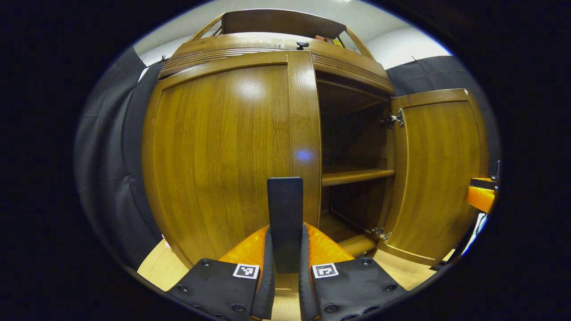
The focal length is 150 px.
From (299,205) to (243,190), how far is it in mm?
87

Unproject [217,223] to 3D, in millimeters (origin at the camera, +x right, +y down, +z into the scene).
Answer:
(-98, 98, 173)

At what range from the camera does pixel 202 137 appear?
162 mm

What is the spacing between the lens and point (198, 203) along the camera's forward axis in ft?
0.554

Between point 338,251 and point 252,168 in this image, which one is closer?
point 338,251

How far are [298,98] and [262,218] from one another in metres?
0.177

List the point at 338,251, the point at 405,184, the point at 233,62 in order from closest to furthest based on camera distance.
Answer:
the point at 338,251, the point at 233,62, the point at 405,184

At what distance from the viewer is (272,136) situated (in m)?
0.166

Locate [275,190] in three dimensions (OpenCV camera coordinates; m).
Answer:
(-0.007, 0.025, 0.113)

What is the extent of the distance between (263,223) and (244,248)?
8.5cm

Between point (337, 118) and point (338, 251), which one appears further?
point (337, 118)

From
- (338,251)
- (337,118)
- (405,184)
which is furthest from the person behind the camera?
(337,118)

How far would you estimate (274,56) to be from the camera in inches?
5.70

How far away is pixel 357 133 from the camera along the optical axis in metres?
0.439

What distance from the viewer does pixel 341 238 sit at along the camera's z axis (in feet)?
1.406

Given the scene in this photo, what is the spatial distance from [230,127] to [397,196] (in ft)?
1.382

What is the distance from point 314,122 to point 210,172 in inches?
5.78

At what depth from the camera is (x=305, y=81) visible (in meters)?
0.154

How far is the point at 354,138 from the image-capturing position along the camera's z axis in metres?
0.460

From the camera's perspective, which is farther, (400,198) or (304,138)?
(400,198)

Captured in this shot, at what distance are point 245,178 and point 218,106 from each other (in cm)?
11.3

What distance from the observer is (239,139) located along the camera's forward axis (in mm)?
165

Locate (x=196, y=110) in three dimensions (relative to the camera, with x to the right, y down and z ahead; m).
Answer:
(-0.123, -0.084, 0.158)
